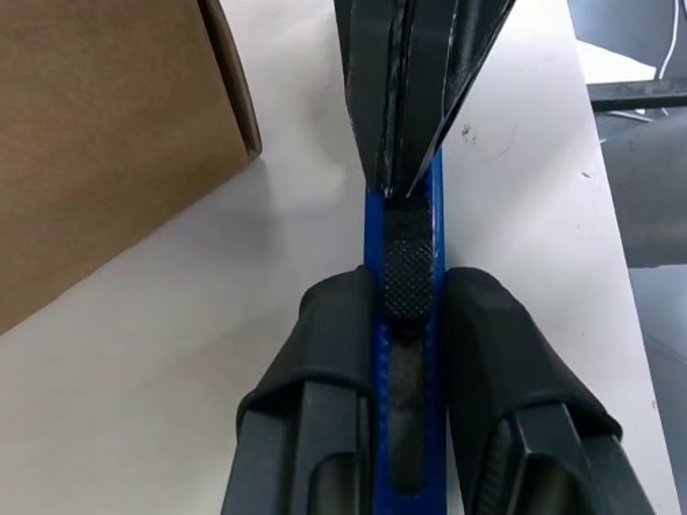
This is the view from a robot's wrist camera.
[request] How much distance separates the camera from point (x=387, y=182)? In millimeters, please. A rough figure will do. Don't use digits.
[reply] One hundred millimetres
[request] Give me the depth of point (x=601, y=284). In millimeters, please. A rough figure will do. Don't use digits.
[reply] One hundred eleven millimetres
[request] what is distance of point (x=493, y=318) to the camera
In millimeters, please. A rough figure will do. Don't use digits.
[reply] Seventy-seven millimetres
